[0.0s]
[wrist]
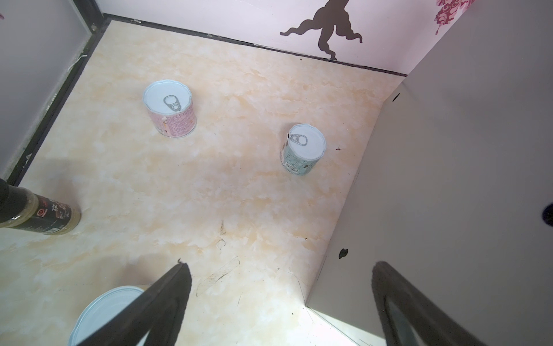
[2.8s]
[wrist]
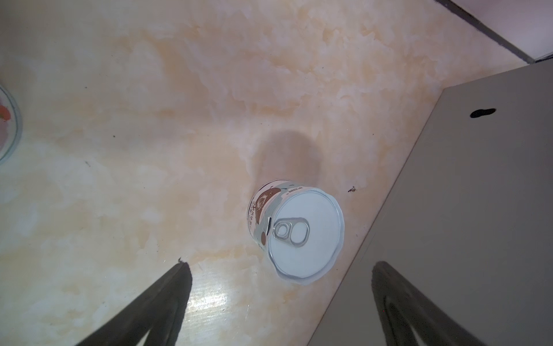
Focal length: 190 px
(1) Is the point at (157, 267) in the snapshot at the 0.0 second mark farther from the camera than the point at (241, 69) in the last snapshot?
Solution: yes
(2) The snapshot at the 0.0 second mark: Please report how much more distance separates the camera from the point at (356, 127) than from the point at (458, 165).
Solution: approximately 31.7 cm
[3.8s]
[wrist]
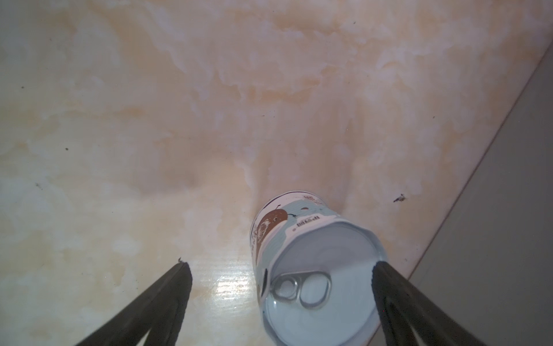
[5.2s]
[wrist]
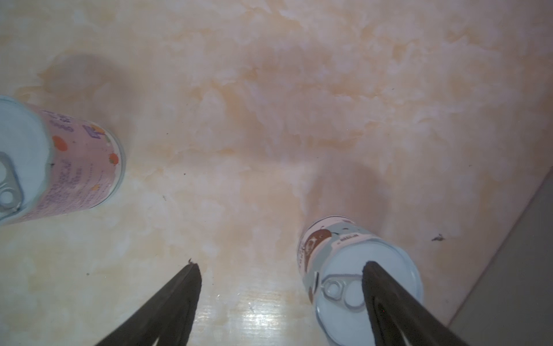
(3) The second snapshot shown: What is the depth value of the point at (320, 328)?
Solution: approximately 23.6 cm
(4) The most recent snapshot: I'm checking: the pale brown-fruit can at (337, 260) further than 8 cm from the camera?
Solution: yes
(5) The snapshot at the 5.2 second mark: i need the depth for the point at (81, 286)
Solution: approximately 16.8 cm
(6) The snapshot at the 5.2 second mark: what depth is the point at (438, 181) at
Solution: approximately 19.8 cm
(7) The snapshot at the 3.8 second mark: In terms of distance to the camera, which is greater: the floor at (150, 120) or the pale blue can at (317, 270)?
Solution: the floor
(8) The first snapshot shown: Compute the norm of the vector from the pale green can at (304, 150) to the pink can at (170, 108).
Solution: approximately 23.5 cm
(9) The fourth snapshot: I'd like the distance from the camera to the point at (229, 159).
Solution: approximately 18.1 cm
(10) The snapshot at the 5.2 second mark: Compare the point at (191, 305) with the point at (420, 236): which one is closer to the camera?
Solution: the point at (191, 305)
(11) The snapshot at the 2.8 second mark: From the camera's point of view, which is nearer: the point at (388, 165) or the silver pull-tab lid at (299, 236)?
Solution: the silver pull-tab lid at (299, 236)
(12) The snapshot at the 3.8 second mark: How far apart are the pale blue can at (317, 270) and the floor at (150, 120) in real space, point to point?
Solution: approximately 13.5 cm
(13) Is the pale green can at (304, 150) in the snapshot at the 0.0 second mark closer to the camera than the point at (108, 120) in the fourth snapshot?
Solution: no
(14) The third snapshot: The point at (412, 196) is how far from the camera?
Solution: approximately 18.5 cm
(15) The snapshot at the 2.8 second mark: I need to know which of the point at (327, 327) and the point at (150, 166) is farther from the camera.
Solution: the point at (327, 327)
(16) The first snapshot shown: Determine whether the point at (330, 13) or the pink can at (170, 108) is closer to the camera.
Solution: the pink can at (170, 108)
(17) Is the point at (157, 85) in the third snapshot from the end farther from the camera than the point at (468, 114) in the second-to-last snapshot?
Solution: no
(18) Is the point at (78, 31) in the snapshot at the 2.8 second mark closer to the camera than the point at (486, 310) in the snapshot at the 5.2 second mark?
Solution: yes
